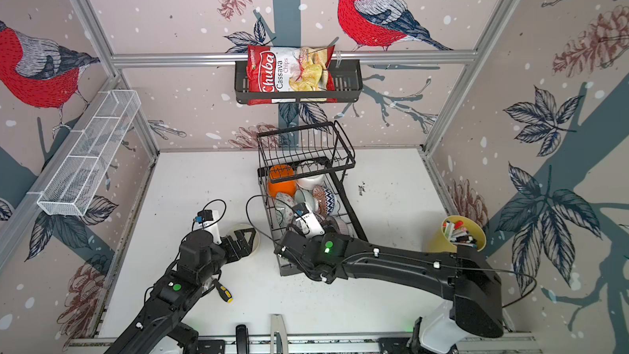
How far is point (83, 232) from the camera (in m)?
0.84
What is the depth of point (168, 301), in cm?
55.4
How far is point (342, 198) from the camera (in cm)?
102.9
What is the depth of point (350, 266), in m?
0.52
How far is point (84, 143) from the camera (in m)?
0.78
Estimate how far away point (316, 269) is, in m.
0.57
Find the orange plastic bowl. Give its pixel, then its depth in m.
(281, 178), 0.817 m
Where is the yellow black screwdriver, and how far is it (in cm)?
(224, 293), 83.0 cm
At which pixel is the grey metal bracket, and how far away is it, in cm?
(277, 323), 77.8 cm
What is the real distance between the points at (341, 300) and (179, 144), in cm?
89.4
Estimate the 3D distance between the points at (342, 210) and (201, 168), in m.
0.59
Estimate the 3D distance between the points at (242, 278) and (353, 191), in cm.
52.0
